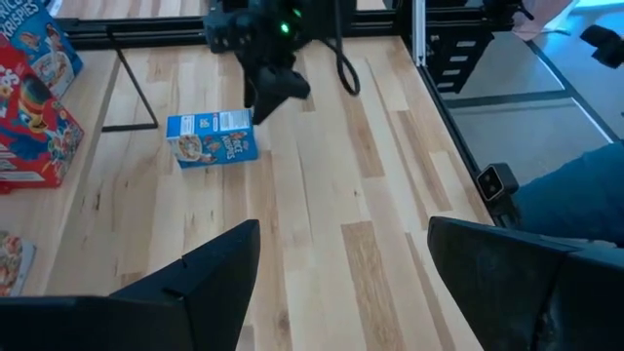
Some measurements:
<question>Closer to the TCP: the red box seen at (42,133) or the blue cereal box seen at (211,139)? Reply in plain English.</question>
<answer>The red box is nearest.</answer>
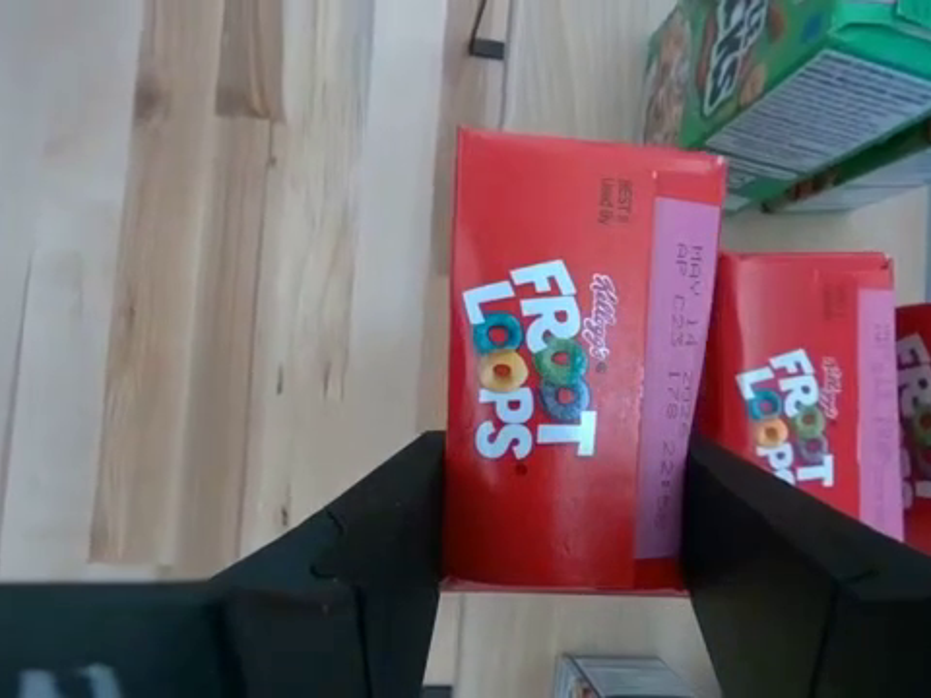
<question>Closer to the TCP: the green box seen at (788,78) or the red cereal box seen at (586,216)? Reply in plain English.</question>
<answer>The red cereal box is nearest.</answer>
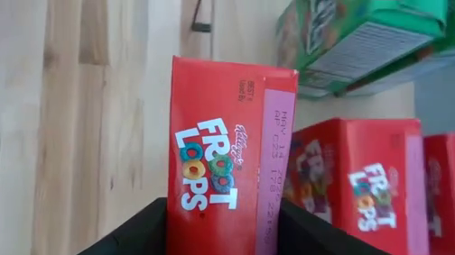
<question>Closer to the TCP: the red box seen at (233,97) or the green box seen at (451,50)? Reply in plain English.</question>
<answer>The red box is nearest.</answer>
